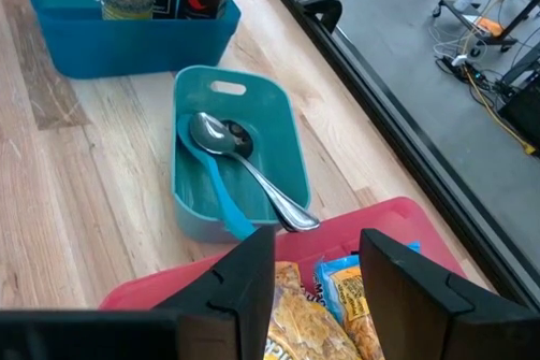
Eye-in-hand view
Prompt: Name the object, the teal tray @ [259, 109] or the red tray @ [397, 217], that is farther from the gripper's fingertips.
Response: teal tray

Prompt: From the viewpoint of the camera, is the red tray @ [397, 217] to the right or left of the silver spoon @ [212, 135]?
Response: right

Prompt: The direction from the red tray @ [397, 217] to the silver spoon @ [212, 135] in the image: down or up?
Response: up

